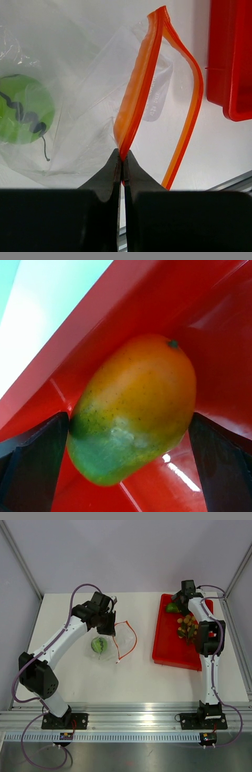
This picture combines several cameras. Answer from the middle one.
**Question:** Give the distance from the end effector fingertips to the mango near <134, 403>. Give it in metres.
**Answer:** Close to 0.035m.

